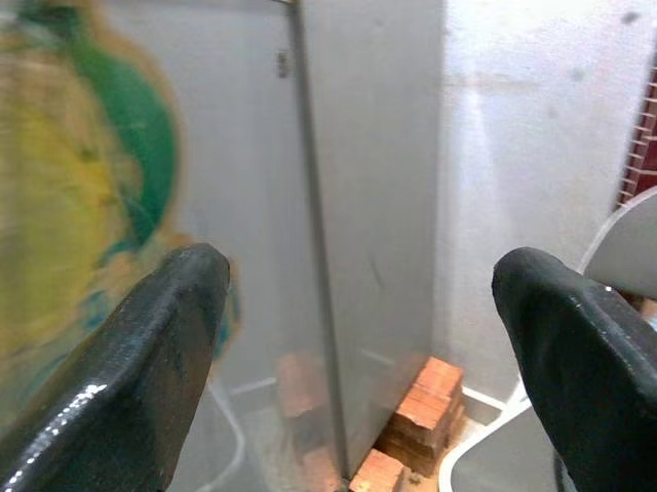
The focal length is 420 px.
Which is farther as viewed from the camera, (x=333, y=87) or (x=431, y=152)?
(x=431, y=152)

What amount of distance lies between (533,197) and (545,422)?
773mm

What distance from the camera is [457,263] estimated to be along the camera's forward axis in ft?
2.997

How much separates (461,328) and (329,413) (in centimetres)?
48.3

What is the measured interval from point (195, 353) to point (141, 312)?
17 millimetres

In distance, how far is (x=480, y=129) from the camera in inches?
30.21

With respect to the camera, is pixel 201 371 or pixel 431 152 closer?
pixel 201 371

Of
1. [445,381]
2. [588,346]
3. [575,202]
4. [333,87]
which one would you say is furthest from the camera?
[445,381]

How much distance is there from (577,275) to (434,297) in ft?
3.084

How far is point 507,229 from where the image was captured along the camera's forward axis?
817mm

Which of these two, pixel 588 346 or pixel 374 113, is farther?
pixel 374 113

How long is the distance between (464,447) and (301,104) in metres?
0.499

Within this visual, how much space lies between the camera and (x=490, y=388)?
101.3 centimetres

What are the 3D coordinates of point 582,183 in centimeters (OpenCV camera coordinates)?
(44.0, -10.4, 70.6)

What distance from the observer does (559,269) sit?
0.277ft

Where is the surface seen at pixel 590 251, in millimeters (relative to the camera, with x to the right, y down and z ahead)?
(393, 10, 611)

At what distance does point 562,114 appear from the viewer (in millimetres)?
682

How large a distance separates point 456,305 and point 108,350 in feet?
3.179

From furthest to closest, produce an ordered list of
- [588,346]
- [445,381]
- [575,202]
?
[445,381]
[575,202]
[588,346]

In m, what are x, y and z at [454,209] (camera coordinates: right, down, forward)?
(0.267, -0.072, 0.864)

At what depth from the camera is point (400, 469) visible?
0.791m

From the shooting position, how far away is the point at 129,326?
6.5cm

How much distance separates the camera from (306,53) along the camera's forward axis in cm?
40.1
